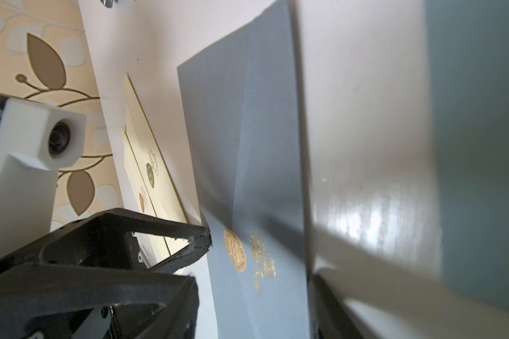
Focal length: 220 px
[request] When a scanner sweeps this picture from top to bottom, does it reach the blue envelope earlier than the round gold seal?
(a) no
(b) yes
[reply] (b)
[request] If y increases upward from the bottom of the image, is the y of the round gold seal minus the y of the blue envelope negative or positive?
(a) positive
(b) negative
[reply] (b)
